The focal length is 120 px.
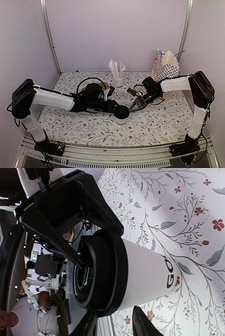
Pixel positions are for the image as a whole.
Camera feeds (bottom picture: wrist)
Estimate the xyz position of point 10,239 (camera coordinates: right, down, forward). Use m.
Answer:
(-3.680, -0.418, 3.202)

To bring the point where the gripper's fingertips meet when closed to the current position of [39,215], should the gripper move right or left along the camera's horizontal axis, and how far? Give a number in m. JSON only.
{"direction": "left", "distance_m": 0.071}

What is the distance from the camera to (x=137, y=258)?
0.105 metres

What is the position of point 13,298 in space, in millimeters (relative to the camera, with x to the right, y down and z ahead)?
(-3031, 1459, 2582)

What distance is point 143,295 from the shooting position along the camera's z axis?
0.106 meters

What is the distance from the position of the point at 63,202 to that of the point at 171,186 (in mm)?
179

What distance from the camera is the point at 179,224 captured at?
0.158 m

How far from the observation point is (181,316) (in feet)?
0.418

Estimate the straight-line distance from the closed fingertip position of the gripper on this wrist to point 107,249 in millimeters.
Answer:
54

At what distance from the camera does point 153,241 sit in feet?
0.649

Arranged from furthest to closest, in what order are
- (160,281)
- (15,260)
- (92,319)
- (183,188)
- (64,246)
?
(15,260) → (183,188) → (160,281) → (64,246) → (92,319)

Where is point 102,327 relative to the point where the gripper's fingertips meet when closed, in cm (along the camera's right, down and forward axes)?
(-3.1, 16.3, 19.4)

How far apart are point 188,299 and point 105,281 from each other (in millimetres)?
117

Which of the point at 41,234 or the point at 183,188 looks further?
the point at 183,188

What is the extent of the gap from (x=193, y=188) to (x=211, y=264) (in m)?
0.115

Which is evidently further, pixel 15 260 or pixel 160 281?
pixel 15 260

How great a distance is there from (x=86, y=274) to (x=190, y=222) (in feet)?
0.496

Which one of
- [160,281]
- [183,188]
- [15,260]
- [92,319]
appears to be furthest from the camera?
[15,260]

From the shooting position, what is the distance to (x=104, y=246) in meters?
0.099

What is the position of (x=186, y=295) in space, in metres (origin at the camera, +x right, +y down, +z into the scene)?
(0.097, 0.058, 0.130)

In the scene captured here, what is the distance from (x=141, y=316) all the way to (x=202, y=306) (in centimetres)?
9.6

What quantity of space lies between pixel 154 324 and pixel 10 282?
4.241 m

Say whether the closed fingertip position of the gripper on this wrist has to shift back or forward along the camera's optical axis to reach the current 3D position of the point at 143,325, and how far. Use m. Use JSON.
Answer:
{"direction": "back", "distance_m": 0.029}

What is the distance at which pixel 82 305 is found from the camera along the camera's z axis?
3.82 inches

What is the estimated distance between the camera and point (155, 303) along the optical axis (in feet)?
0.556

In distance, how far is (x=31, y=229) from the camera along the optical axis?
0.308 ft

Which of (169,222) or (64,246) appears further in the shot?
(169,222)
